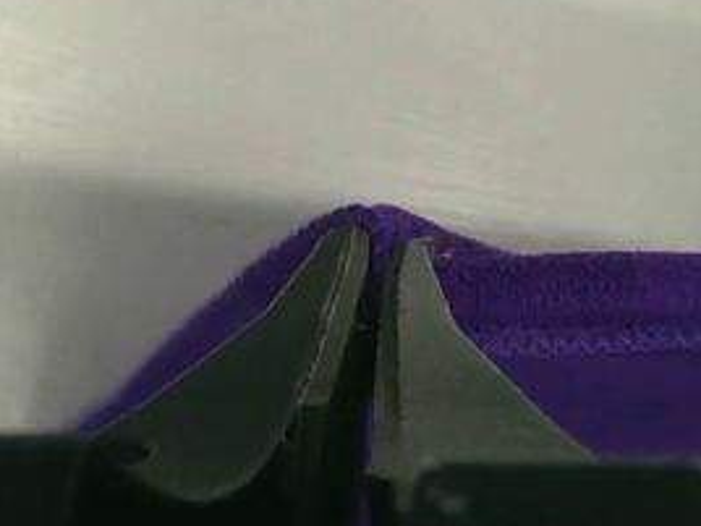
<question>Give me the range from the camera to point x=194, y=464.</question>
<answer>About 74 millimetres from the camera.</answer>
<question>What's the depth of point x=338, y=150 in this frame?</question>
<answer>Around 366 millimetres.</answer>
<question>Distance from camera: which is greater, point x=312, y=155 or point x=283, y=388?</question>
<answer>Point x=312, y=155, I'd say.</answer>
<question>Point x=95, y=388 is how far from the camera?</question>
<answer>Close to 335 millimetres.</answer>
